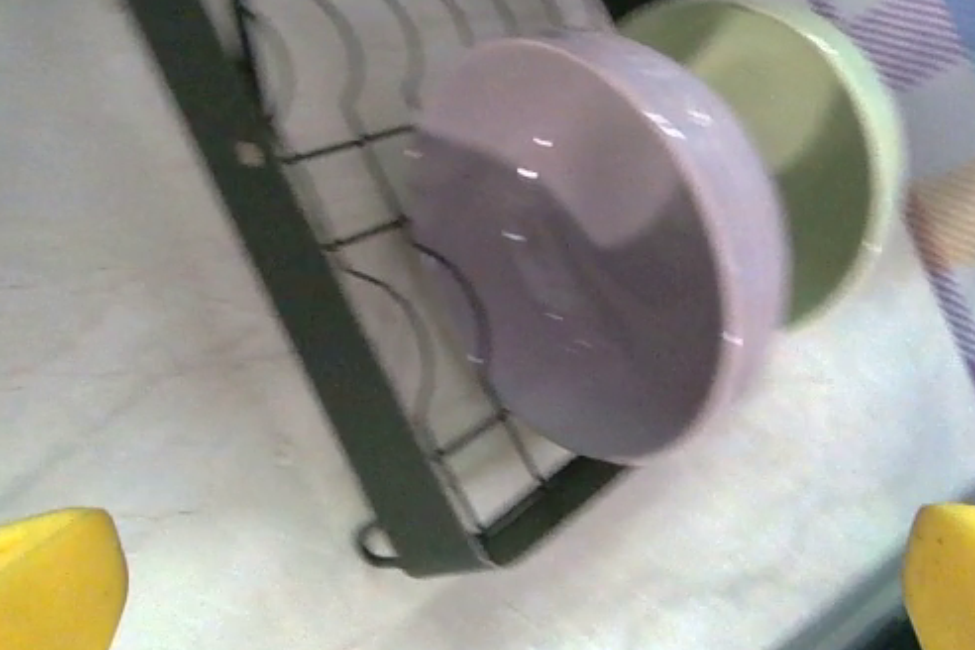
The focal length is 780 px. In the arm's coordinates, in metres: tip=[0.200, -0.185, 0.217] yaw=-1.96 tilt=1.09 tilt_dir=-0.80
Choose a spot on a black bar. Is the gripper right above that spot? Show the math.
Black bar: pixel (409, 500)
Spot straight below the gripper: (109, 623)
Gap right in the image ≈ 0.070 m
Gap up in the image ≈ 0.036 m
Image right, in the arm's axes = (cos(yaw), sin(yaw)) = (cos(-1.96), sin(-1.96)) = (-0.379, -0.925)
Image up, in the arm's axes = (-sin(yaw), cos(yaw)) = (0.925, -0.379)
Move = gap right × image right + gap up × image up = 0.070 × (-0.379, -0.925) + 0.036 × (0.925, -0.379) = (0.007, -0.078) m
Goal = tip + move = (0.200, -0.185) + (0.007, -0.078) = (0.207, -0.263) m
Length of the move = √(0.007² + (-0.078)²) = 0.078 m
Lined up (within 0.02 m)? 0.078 ≥ 0.02, so no
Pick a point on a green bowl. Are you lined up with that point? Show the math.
Green bowl: pixel (837, 151)
Spot straight below the gripper: (109, 623)
Gap right in the image ≈ 0.191 m
Gap up in the image ≈ 0.164 m
Image right, in the arm's axes = (cos(yaw), sin(yaw)) = (cos(-1.96), sin(-1.96)) = (-0.379, -0.925)
Image up, in the arm's axes = (-sin(yaw), cos(yaw)) = (0.925, -0.379)
Move = gap right × image right + gap up × image up = 0.191 × (-0.379, -0.925) + 0.164 × (0.925, -0.379) = (0.079, -0.239) m
Goal = tip + move = (0.200, -0.185) + (0.079, -0.239) = (0.279, -0.424) m
Length of the move = √(0.079² + (-0.239)²) = 0.252 m
Lined up (within 0.02 m)? 0.252 ≥ 0.02, so no
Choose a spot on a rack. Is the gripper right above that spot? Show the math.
Rack: pixel (294, 14)
Spot straight below the gripper: (109, 623)
Gap right in the image ≈ 0.019 m
Gap up in the image ≈ 0.247 m
Image right, in the arm's axes = (cos(yaw), sin(yaw)) = (cos(-1.96), sin(-1.96)) = (-0.379, -0.925)
Image up, in the arm's axes = (-sin(yaw), cos(yaw)) = (0.925, -0.379)
Move = gap right × image right + gap up × image up = 0.019 × (-0.379, -0.925) + 0.247 × (0.925, -0.379) = (0.221, -0.111) m
Goal = tip + move = (0.200, -0.185) + (0.221, -0.111) = (0.421, -0.296) m
Length of the move = √(0.221² + (-0.111)²) = 0.247 m
Lined up (within 0.02 m)? 0.247 ≥ 0.02, so no
